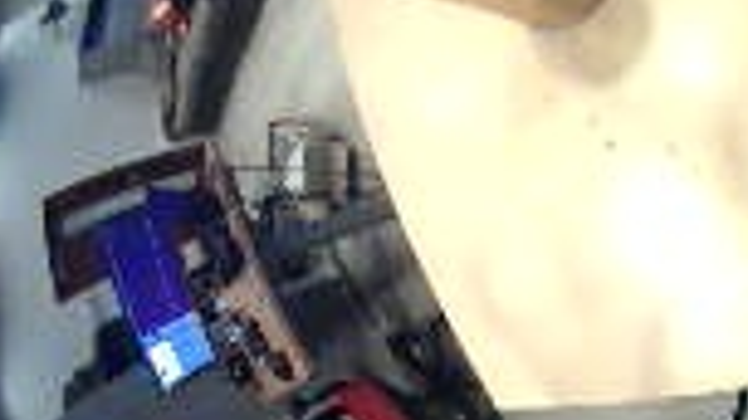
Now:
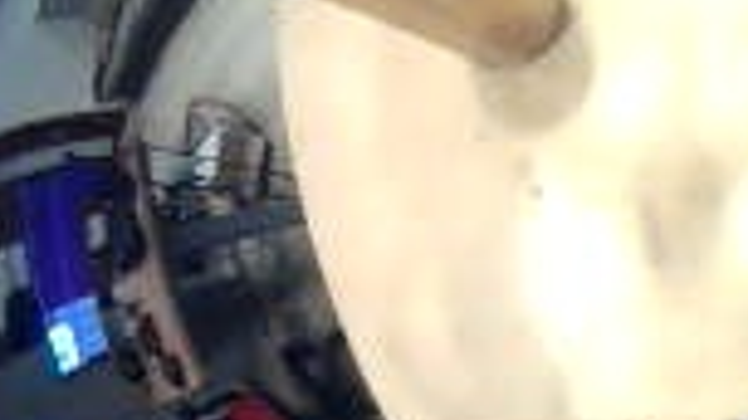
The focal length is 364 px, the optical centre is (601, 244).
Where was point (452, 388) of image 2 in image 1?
[548, 350]
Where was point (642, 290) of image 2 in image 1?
[731, 236]
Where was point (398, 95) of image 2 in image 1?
[468, 74]
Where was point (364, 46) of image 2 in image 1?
[427, 35]
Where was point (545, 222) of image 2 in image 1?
[625, 176]
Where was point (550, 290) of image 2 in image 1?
[636, 244]
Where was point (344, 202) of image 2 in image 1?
[431, 183]
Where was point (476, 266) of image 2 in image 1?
[563, 227]
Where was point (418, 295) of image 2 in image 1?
[509, 262]
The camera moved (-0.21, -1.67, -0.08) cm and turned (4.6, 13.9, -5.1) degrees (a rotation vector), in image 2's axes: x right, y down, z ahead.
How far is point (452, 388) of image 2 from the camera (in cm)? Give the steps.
Same point in image 1: (548, 350)
Lens distortion: too large to triangulate
Estimated depth: about 37.5 cm
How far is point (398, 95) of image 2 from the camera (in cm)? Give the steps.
Same point in image 1: (468, 74)
Lens distortion: too large to triangulate
Estimated depth: about 31.2 cm
